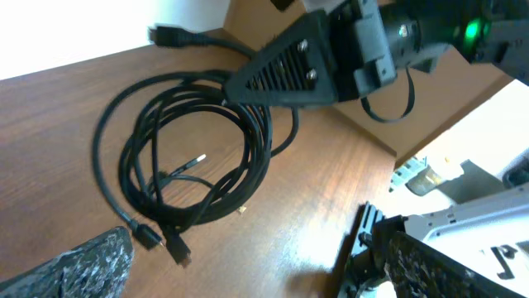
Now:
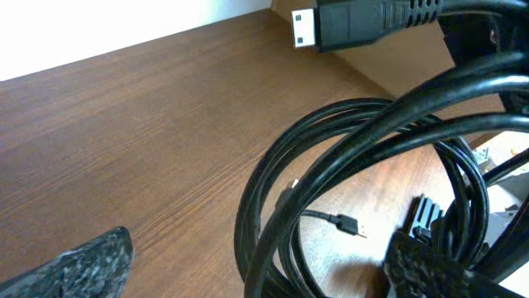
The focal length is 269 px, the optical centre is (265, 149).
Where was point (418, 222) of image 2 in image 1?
[363, 228]
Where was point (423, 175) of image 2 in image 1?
[368, 184]
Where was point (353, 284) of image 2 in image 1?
[304, 294]
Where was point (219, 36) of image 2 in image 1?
[170, 54]
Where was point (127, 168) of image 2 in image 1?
[68, 191]
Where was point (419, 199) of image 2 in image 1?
[364, 206]
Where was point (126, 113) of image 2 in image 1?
[67, 134]
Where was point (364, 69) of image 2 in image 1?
hidden
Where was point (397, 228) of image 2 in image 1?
[345, 235]
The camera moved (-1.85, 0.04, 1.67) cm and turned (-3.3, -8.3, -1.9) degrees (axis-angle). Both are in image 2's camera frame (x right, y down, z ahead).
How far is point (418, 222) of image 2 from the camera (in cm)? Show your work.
Same point in image 1: (363, 228)
Lens distortion: small
Without the rotation = (363, 228) rotated by (3.3, 8.3, 1.9) degrees = (405, 220)
Shift in x = 405 - 418 = -13 px
Pixels from centre = 405 - 265 = 140 px
Depth = (focal length * move right - pixels from centre * move ahead) / shift = (269 * (-1.85) - 140 * 1.67) / (-13) = (-497.65 - 233.8) / (-13) = -731.45 / (-13) = 56.3 cm
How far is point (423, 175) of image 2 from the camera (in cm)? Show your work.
Same point in image 1: (368, 184)
Lens distortion: small
Without the rotation = (368, 184) rotated by (3.3, 8.3, 1.9) degrees = (414, 174)
Shift in x = 414 - 423 = -9 px, too small to triangulate
Depth by eye ≈ 70.1 cm
